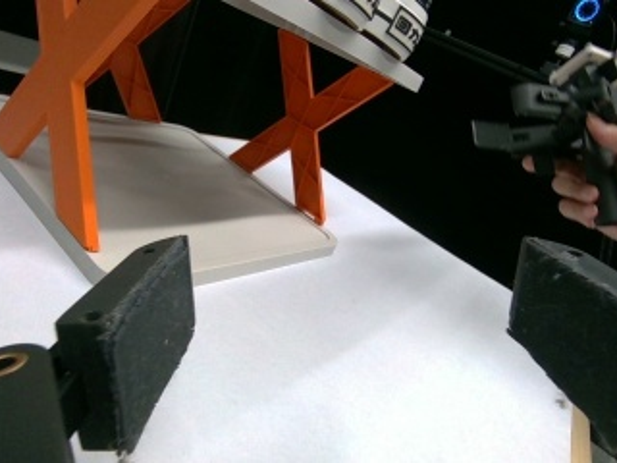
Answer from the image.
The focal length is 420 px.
**Question:** farther from camera: pixel (392, 191) or pixel (95, 153)?
**Answer:** pixel (392, 191)

**Question:** For my depth test, please say which of pixel (538, 39) and pixel (292, 373) is the farther object.
**Answer:** pixel (538, 39)

**Question:** Say how far pixel (238, 271) is from pixel (446, 267). (in cm) Digits only.
**Answer:** 32.9

**Question:** Is pixel (238, 271) nearer the camera than pixel (446, 267) is?
**Answer:** Yes.

**Question:** From where this photo was taken, how far away is pixel (241, 83) (cm)? Digits only.
**Answer:** 174.8

**Question:** What is the true 3D distance from pixel (538, 39) to pixel (241, 83) (cm)? Digits only.
**Answer:** 110.0

